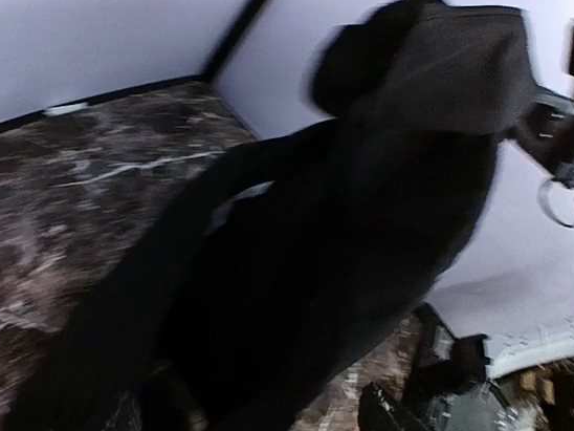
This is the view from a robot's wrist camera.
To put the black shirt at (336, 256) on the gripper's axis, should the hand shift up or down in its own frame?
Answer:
Shift down.
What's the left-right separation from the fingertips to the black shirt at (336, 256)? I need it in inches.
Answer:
2.5 inches right or so.
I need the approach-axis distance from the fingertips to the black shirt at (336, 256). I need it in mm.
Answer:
155 millimetres or so.
